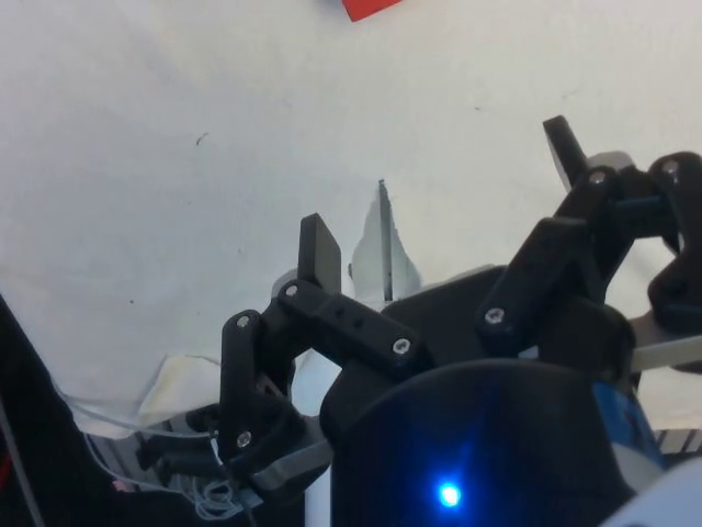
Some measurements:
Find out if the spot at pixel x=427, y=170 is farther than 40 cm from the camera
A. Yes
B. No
A.
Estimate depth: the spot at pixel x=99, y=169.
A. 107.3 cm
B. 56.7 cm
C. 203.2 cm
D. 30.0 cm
B.
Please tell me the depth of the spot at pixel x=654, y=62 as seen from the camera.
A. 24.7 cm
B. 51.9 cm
B.
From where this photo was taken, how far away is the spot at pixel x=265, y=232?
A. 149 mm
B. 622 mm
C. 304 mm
B.
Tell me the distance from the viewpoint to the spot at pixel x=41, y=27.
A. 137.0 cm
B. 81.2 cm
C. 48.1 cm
C.
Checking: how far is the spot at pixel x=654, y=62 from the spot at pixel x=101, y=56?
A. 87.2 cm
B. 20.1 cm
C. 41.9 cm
C.
